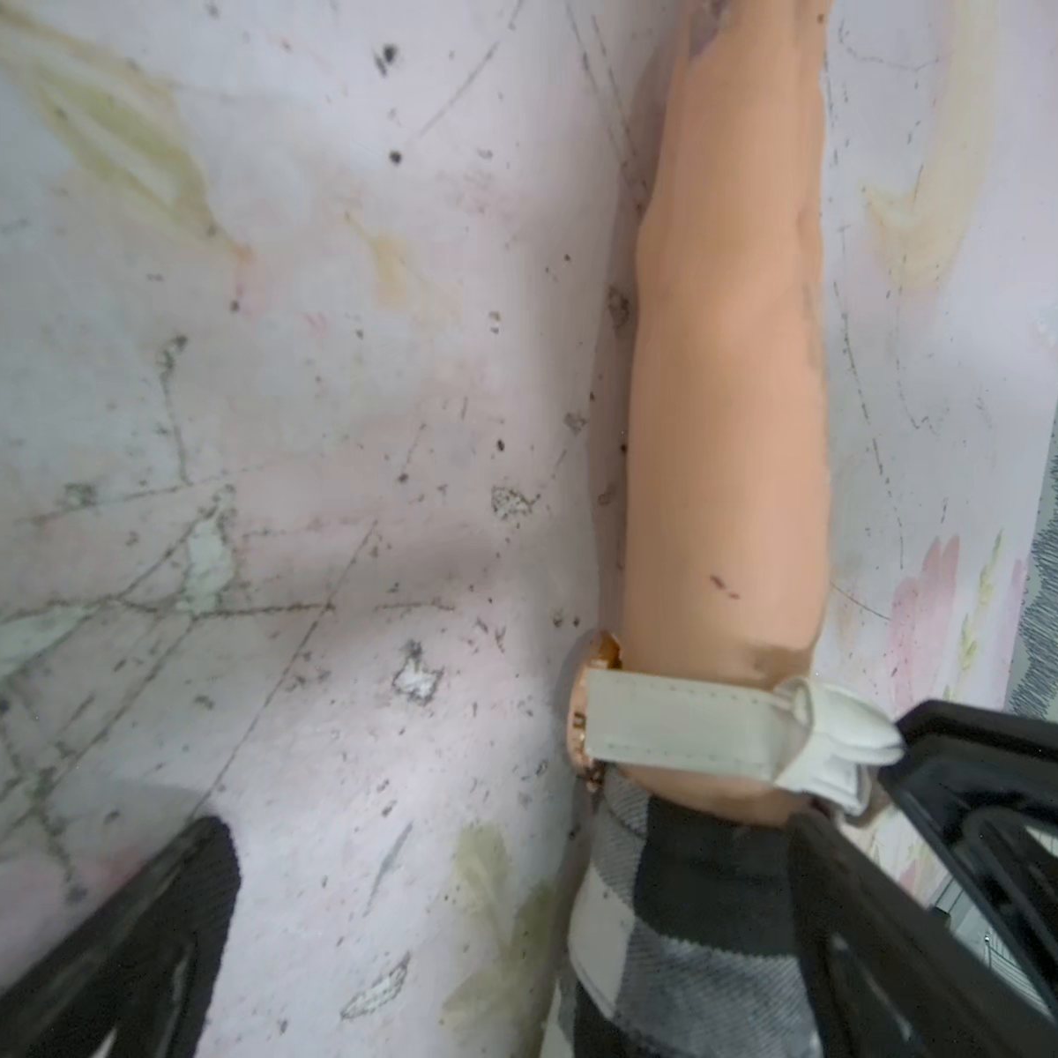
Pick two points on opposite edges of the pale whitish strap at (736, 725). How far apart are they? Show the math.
True size ≈ 5.9 cm
Edges: (588, 694), (897, 759)
Apparent size = sqrt((897 - 588)^2 + (759 - 694)^2) = 316 px
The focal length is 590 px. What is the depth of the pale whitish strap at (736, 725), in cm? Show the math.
Depth = focal length * true size / apparent size = 590 * 5.9 / 316 = 11.0 cm
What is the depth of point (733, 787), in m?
0.114
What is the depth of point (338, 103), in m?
0.090
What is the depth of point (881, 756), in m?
0.112
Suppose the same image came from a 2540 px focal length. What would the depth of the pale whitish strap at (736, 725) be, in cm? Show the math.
Depth = focal length * true size / apparent size = 2540 * 5.9 / 316 = 47.4 cm
